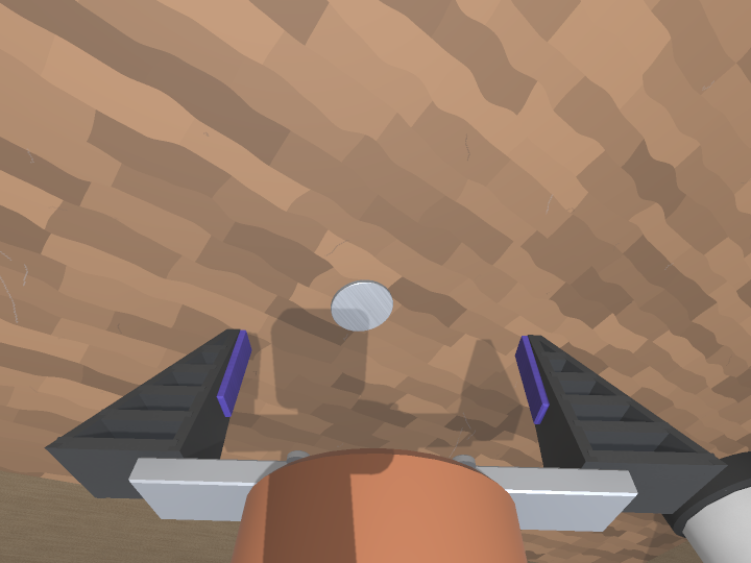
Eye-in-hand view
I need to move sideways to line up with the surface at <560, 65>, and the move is 0.05 m right.
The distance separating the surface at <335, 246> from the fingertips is 0.04 m.
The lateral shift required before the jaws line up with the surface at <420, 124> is 0.01 m right.
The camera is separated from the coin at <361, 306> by 0.16 m.
